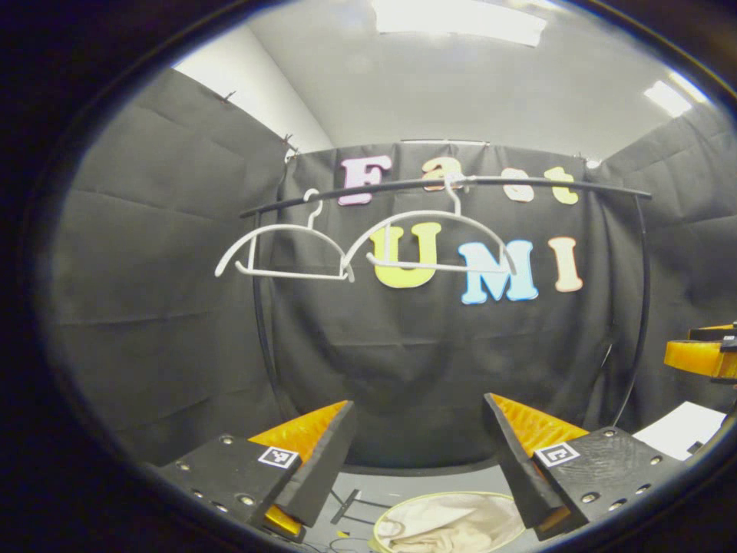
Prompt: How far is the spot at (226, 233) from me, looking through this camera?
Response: 92.1 cm

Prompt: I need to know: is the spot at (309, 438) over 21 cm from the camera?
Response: No

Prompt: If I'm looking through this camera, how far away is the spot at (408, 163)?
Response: 116.1 cm

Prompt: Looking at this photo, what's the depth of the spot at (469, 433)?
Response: 80.4 cm

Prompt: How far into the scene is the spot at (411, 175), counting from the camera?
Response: 113.4 cm

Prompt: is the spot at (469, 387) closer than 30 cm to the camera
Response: No

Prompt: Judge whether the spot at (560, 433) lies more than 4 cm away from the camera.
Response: Yes

